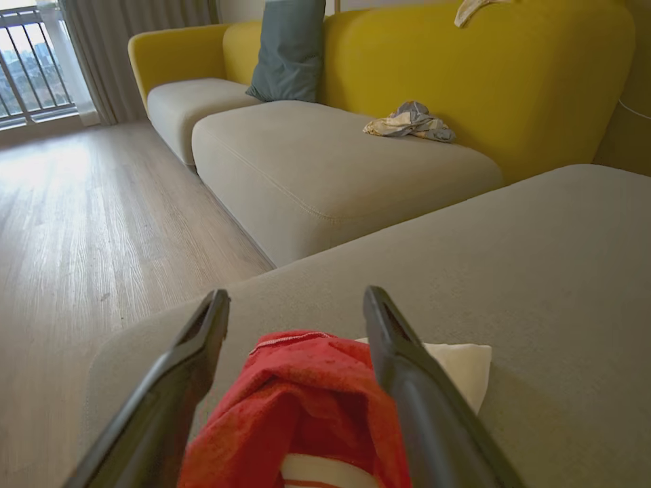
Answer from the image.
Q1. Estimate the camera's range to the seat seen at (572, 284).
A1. It's about 434 mm away.

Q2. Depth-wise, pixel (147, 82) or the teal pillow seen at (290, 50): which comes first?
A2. The teal pillow seen at (290, 50) is closer to the camera.

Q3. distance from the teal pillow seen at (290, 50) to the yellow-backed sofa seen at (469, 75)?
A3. Roughly 762 mm in a straight line.

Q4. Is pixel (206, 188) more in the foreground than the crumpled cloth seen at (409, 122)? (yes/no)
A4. No.

